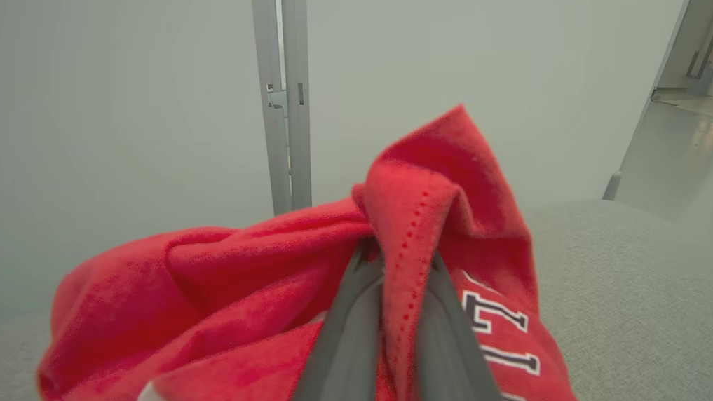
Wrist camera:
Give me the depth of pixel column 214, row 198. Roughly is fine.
59 cm.
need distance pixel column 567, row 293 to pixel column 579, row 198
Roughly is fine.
82 cm.
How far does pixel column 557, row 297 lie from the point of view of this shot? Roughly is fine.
32 cm.
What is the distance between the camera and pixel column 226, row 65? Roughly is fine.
51 cm.
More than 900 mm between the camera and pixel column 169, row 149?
No.
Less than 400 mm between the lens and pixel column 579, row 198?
No.
